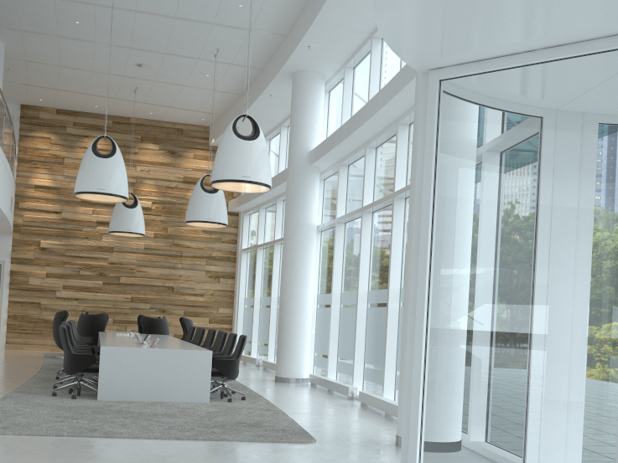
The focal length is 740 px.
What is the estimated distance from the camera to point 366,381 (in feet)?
39.5

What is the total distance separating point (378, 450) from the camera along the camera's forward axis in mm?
7108

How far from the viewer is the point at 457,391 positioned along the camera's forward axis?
5.13 metres

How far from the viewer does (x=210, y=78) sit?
17.6 meters

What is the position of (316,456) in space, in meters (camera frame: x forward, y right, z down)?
(6.61, 0.07, 2.05)

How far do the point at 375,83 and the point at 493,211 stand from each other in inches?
316

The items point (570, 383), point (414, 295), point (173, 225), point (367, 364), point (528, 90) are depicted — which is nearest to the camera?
point (570, 383)

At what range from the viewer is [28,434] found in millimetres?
6937

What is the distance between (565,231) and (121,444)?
14.2 feet

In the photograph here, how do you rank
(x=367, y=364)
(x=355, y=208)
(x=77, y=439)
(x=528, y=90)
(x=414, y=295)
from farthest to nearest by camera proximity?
1. (x=355, y=208)
2. (x=367, y=364)
3. (x=77, y=439)
4. (x=414, y=295)
5. (x=528, y=90)

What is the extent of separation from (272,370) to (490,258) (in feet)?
42.7

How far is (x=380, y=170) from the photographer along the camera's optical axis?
12.4 metres

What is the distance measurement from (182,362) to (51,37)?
342 inches

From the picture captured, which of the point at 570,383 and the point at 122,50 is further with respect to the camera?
the point at 122,50

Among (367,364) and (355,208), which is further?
(355,208)

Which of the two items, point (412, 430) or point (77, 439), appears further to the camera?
point (77, 439)

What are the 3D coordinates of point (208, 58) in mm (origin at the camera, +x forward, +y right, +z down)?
(16301, -2137, -3664)

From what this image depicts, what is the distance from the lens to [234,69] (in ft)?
55.4

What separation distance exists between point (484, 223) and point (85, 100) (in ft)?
55.0

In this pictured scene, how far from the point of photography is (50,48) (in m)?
16.3

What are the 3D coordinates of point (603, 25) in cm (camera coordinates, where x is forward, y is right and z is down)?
(464, 178, -124)

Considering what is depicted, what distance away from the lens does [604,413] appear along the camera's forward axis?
4.50 m

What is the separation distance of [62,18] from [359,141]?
635 centimetres
